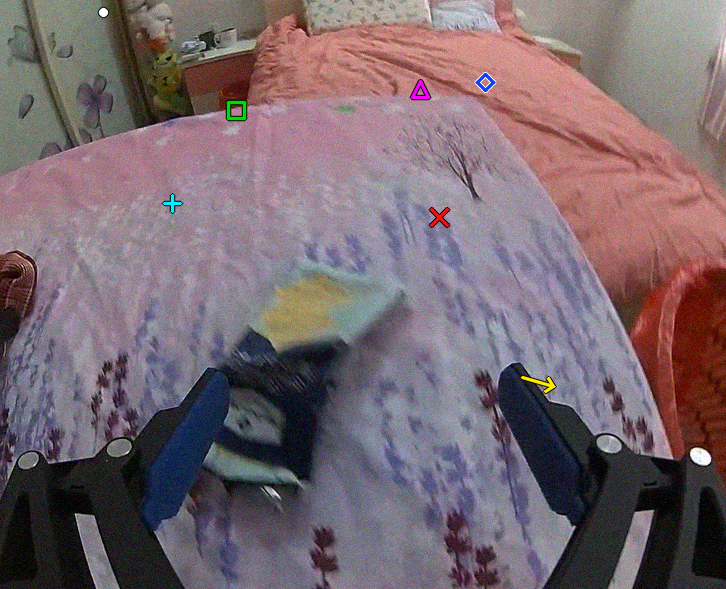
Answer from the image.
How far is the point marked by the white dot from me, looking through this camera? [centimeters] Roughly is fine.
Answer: 113 cm from the camera.
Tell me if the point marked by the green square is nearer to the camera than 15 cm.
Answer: No
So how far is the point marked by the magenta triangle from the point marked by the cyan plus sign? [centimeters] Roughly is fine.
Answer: roughly 99 cm
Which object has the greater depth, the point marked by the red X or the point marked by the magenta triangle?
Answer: That's the point marked by the magenta triangle.
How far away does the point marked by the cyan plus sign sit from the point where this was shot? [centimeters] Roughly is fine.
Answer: Looks like 24 cm.
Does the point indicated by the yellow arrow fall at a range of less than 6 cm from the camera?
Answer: No
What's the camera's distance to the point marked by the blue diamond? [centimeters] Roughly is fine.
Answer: I'd say 106 cm.
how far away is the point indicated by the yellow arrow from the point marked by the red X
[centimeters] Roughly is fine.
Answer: My estimate is 12 cm.
